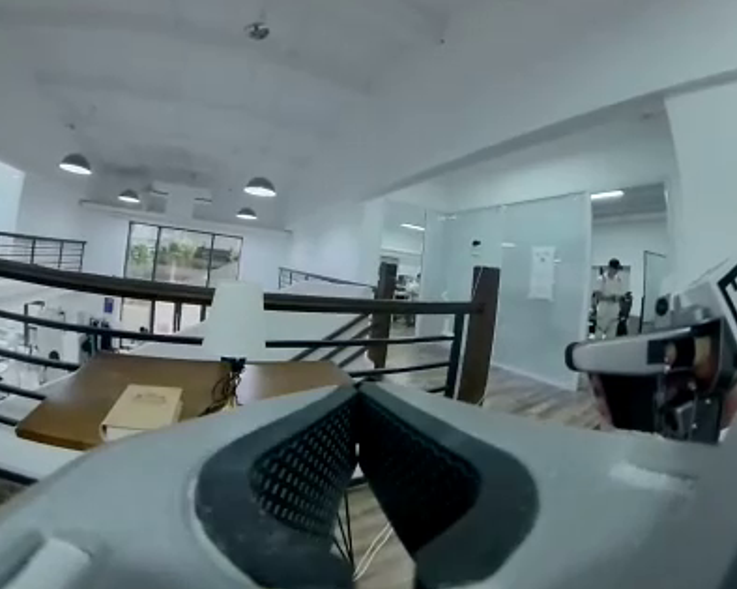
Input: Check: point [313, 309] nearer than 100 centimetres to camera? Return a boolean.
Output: False
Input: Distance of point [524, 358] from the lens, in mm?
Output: 3698 millimetres
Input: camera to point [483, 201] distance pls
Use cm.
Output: 422 centimetres
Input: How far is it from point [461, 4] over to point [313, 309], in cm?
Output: 312 centimetres
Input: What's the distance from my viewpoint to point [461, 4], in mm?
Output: 1798 millimetres
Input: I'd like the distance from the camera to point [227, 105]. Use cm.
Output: 354 centimetres
